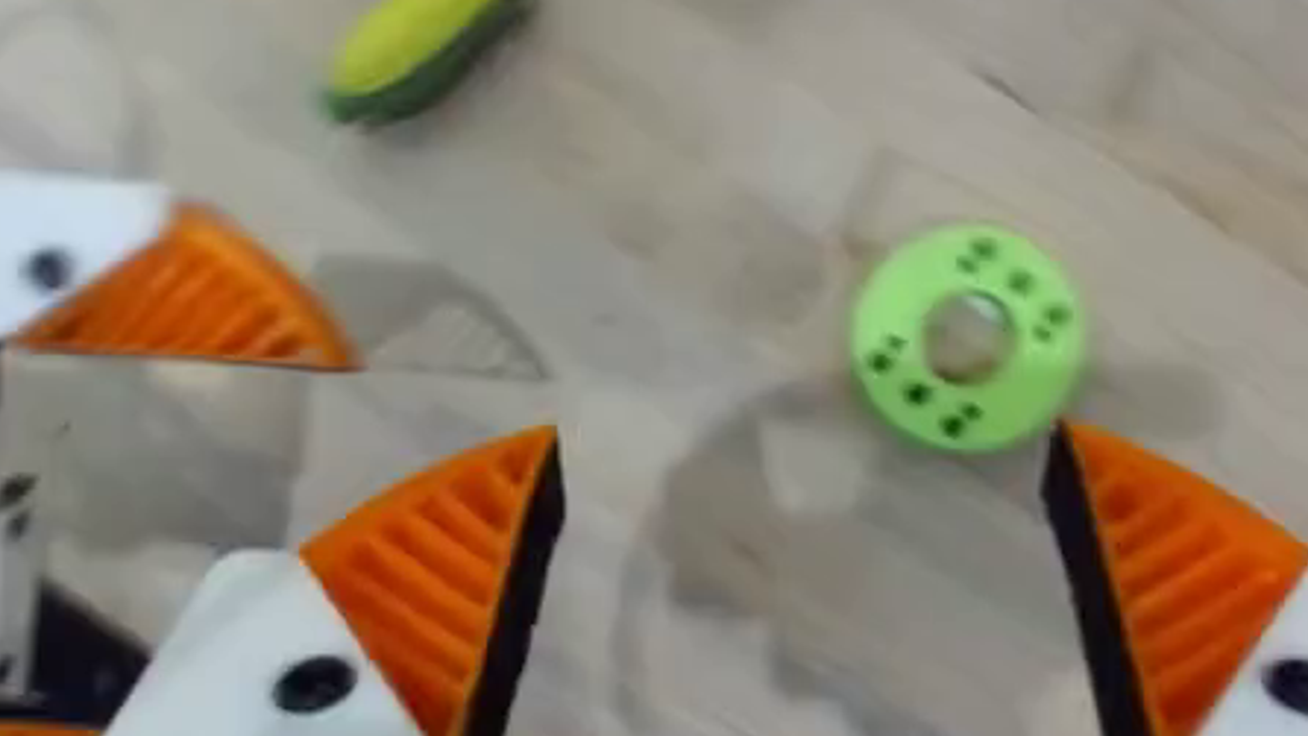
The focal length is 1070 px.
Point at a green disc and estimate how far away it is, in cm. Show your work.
Pixel: (969, 335)
Edges: (851, 337), (1086, 337)
Apparent size = 1086 - 851 = 235 px
Physical size: about 8.9 cm
Depth = focal length * physical size / apparent size = 1070 * 8.9 / 235 = 40.5 cm
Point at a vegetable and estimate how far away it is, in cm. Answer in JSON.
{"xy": [426, 33], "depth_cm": 40.3}
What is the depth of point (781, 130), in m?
0.431
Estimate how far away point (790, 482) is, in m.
0.434
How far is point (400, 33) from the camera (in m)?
0.402
